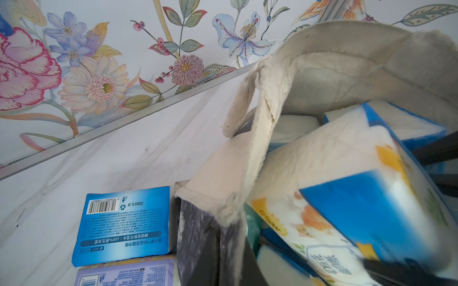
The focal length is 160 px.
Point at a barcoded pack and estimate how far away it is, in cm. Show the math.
Location: (123, 230)
Edge pixels: (78, 230), (168, 222)
Span in the image = √((168 − 78)² + (230 − 222)²) = 90 px
Actual span ≈ 12.9 cm
Depth = focal length × actual span ÷ span in the image = 160 × 12.9 ÷ 90 = 22.9 cm
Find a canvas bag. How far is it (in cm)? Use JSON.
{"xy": [344, 63], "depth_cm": 16.4}
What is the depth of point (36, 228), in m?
0.289
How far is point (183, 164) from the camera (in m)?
0.353
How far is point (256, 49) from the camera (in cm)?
48.8
